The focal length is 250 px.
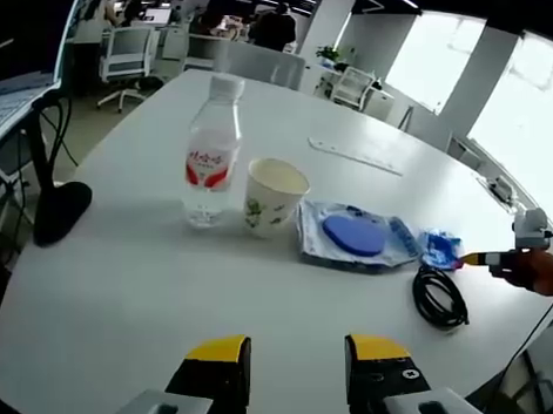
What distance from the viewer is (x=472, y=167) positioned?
1990mm

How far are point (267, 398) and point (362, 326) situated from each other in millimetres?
135

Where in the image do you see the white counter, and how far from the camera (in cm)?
(150,290), 21.0 cm

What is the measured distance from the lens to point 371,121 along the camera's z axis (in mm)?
1062

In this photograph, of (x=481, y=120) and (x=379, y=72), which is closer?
(x=481, y=120)

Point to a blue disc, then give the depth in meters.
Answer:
(352, 235), 0.343 meters

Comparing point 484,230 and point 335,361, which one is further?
point 484,230

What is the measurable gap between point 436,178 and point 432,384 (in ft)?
2.484

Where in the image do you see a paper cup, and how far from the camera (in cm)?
[272,196], 26.0 cm

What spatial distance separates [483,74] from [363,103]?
5.838ft

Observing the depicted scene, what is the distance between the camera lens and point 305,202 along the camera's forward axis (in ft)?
1.242

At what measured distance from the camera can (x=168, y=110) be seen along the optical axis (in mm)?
528

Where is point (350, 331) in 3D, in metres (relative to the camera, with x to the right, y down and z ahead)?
(0.078, 0.133, 0.234)

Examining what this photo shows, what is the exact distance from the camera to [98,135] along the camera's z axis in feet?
5.395

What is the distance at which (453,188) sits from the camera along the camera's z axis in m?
0.770

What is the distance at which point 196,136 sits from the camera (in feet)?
0.723

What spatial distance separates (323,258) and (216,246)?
13.4cm

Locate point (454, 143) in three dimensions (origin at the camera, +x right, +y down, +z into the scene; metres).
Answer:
(1.784, -0.697, 1.994)

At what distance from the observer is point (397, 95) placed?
3473mm

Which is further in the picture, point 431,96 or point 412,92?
point 412,92

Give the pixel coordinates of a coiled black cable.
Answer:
(442, 297)

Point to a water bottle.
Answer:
[211,154]
